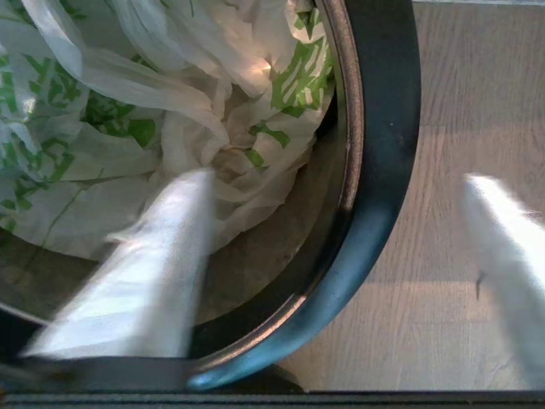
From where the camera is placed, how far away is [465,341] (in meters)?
0.586

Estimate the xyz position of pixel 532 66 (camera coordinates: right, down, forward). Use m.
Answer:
(0.299, -0.159, 0.390)

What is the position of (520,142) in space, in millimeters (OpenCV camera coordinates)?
(308, -77, 423)

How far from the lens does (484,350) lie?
0.585 m

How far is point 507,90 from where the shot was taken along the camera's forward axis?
1.318 ft

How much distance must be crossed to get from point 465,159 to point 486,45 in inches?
5.20

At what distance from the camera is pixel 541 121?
1.355 feet

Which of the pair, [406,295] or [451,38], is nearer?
[451,38]

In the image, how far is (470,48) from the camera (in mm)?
389

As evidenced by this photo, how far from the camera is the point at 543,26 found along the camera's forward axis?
1.222 ft

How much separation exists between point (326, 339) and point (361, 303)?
0.095 m

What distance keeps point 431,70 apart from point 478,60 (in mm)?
55

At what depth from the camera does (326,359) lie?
0.613 m

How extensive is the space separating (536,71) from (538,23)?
0.051 m

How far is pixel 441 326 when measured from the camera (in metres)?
0.573

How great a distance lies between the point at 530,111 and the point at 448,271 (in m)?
0.239

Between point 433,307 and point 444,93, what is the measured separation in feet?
1.079

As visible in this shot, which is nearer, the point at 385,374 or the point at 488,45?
the point at 488,45

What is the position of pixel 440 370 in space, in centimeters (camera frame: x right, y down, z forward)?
(29.4, 29.1, 60.8)

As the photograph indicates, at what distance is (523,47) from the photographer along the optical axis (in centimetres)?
38.3

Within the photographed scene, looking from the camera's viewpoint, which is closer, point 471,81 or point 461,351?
point 471,81
